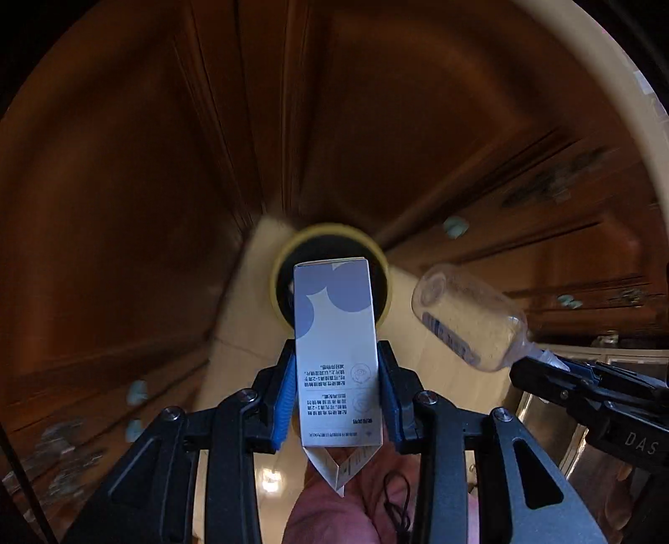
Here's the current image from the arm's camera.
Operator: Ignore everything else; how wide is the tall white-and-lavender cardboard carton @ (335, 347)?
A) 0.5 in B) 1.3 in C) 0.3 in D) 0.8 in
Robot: B)
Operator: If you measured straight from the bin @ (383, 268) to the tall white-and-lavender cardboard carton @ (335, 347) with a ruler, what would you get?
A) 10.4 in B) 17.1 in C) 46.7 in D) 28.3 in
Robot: B)
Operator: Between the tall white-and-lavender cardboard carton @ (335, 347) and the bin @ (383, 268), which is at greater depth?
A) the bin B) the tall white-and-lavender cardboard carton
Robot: A)
